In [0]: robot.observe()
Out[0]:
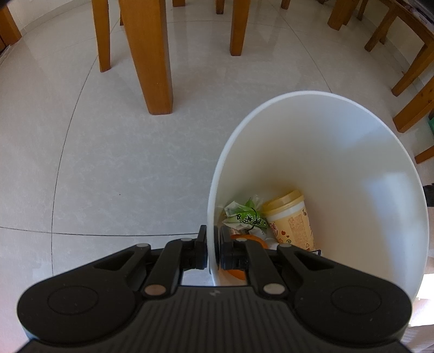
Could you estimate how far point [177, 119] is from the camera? 37.4 cm
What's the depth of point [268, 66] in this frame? 46.5 cm
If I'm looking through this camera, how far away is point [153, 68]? 24.4 cm
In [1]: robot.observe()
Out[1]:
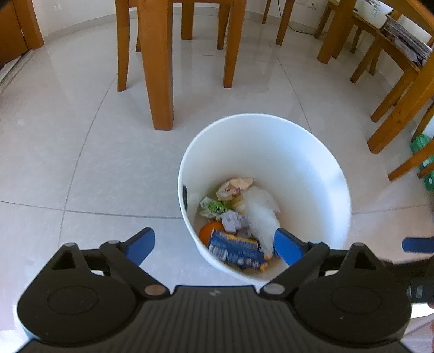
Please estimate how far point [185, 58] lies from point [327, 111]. 76.5 cm
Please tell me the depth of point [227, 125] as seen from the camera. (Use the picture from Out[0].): 38.1 cm
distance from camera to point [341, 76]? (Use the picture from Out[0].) 49.0 cm
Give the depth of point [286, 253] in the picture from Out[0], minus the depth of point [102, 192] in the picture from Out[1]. -32.3 cm
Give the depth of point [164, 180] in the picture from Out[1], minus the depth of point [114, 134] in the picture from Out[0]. 9.2 cm
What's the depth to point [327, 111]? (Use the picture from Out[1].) 61.5 cm
